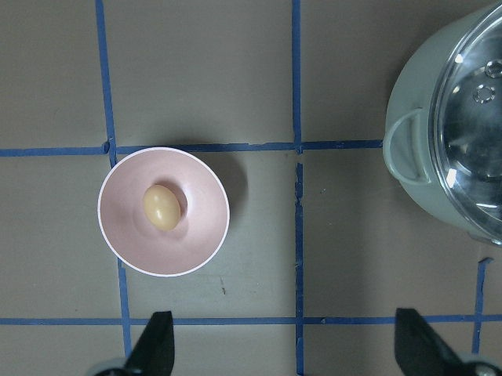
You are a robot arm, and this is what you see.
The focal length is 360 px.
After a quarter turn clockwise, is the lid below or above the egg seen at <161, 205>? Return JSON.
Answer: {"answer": "below"}
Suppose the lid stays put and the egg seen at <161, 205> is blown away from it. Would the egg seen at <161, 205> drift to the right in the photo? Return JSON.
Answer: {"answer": "no"}
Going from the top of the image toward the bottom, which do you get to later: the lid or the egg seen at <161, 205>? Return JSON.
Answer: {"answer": "the egg"}
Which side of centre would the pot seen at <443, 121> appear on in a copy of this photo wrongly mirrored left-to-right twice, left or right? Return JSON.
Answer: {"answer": "right"}
